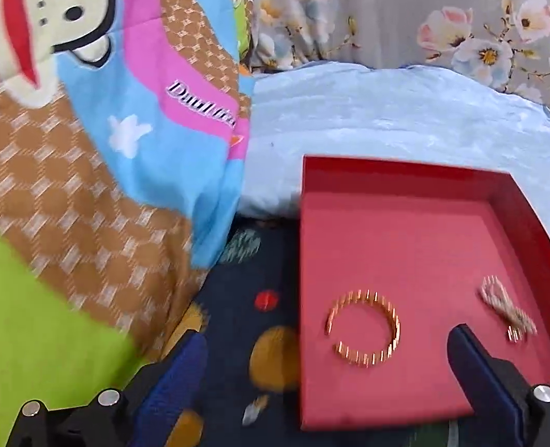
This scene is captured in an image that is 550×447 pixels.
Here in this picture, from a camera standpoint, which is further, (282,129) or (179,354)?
(282,129)

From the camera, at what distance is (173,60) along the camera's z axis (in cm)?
42.7

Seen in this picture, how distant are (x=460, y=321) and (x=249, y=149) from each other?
0.33m

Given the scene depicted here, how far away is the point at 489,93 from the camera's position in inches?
31.80

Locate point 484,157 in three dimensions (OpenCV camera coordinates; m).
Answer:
(0.360, -0.123, 0.460)

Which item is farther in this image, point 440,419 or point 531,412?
point 440,419

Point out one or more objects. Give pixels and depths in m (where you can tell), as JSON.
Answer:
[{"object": "light blue blanket", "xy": [428, 120], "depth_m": 0.597}, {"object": "gold bangle", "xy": [364, 328]}, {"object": "shallow red tray", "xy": [547, 244], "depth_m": 0.221}, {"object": "looped pearl bracelet", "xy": [508, 309]}, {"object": "monkey-print quilt", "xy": [40, 110]}]

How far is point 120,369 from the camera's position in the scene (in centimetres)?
18.6

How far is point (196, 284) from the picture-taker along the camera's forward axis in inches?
11.40

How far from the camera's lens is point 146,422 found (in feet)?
0.22

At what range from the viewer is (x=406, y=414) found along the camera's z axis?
17.7cm

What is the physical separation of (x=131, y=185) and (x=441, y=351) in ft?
1.05

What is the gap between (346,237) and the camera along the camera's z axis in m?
0.29

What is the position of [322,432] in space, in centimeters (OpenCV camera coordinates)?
(2.6, 13.6, 17.3)

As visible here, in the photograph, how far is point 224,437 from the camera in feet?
0.56

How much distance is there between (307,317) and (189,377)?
0.15 meters

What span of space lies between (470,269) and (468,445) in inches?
6.58

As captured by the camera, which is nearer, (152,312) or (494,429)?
(494,429)
